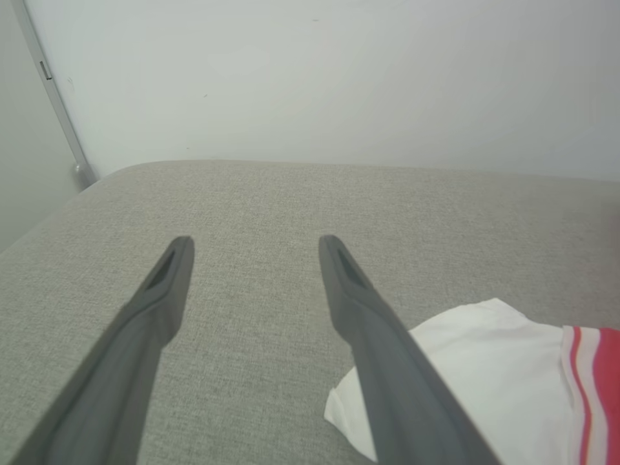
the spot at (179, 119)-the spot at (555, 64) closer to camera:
The spot at (555, 64).
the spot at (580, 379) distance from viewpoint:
180 mm.
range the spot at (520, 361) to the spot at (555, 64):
527 mm.
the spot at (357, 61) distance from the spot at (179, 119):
365 mm.
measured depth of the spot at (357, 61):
531 mm.
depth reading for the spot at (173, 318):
81 mm.
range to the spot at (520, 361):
189 mm.
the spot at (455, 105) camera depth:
558 mm.
